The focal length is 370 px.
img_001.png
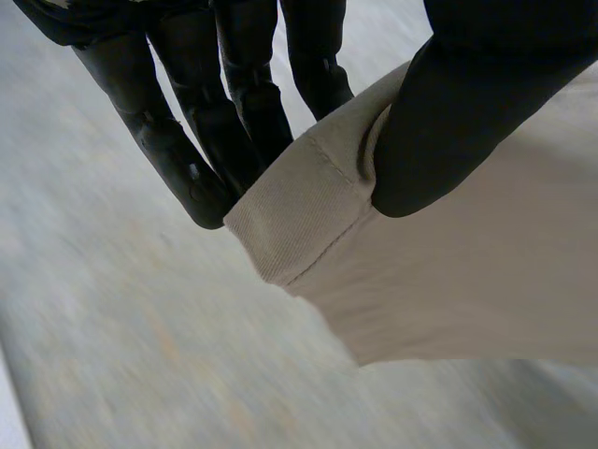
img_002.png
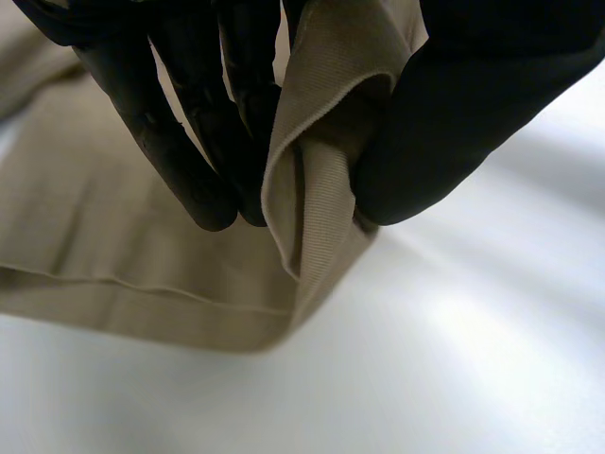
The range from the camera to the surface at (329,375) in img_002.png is 186 mm.
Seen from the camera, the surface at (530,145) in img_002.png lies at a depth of 228 mm.
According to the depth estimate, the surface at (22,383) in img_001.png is 566 mm from the camera.
